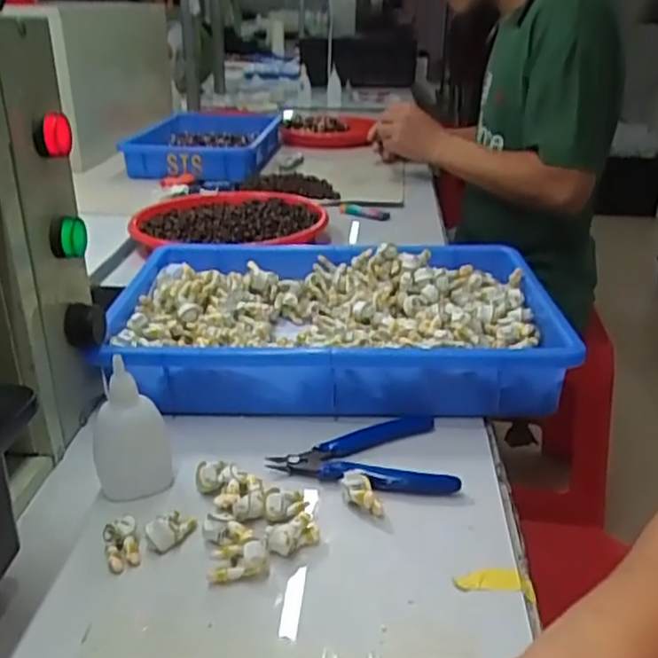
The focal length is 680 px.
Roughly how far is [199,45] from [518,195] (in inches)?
43.35

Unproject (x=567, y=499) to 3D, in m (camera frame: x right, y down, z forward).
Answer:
(0.496, 0.355, 1.419)

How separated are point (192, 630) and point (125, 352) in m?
0.21

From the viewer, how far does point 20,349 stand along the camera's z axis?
0.42 m

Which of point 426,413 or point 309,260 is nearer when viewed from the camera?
point 426,413

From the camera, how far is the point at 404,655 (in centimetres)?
33.1

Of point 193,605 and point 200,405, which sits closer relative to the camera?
point 193,605

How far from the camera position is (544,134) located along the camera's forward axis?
0.97 m

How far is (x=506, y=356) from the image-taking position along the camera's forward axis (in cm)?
49.0

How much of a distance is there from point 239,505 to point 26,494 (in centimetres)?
15.5

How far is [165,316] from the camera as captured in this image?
596 millimetres

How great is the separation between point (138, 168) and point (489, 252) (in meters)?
0.73

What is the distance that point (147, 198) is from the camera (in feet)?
3.98

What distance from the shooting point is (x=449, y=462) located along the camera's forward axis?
0.47 m

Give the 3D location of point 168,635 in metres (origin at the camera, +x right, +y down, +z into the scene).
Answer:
(-0.080, 0.152, 0.339)

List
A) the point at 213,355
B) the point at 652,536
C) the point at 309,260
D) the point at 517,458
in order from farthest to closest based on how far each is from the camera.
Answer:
the point at 517,458
the point at 309,260
the point at 213,355
the point at 652,536

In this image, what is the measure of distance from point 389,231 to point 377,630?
2.617ft

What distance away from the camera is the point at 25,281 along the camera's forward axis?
0.41 metres

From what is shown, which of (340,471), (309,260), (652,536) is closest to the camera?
(652,536)

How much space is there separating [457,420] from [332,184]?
72.3cm

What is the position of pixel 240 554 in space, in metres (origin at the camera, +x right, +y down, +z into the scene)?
(-0.048, 0.124, 0.375)

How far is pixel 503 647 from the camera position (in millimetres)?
336

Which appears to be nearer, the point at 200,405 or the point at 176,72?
the point at 200,405
